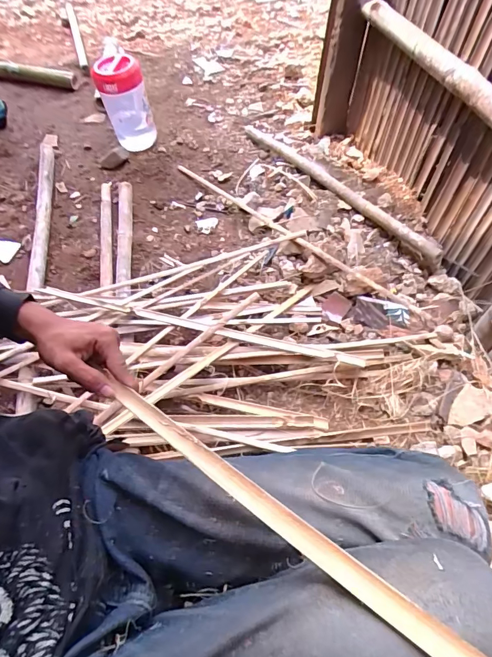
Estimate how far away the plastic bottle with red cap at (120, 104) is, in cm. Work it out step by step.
Edge pixels: (107, 46), (142, 151)
True span ≈ 38.9 cm
Span in the image = √((142 − 107)² + (151 − 46)²) = 111 px
Focal length ≈ 410 px
Depth = focal length × true span / span in the image = 410 × 38.9 / 111 = 143.7 cm
